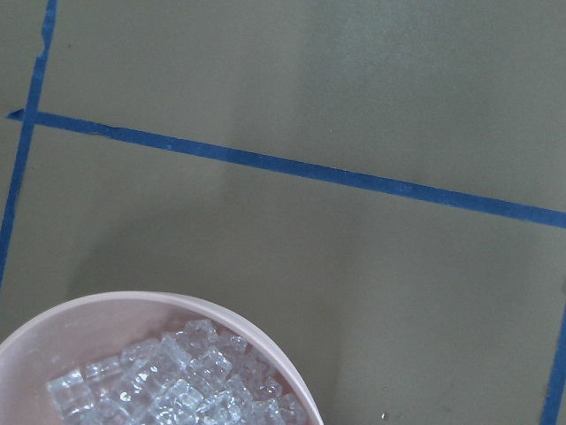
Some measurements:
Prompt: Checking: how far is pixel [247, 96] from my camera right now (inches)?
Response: Approx. 11.5 inches.

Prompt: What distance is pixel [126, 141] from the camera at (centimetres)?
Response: Approx. 30.1 centimetres.

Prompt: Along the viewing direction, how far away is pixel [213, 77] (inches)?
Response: Approx. 11.6 inches.

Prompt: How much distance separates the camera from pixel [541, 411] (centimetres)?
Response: Approx. 26.6 centimetres.

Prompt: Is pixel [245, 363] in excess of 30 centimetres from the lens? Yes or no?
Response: No.

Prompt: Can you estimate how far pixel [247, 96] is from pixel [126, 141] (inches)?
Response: Approx. 3.8 inches.

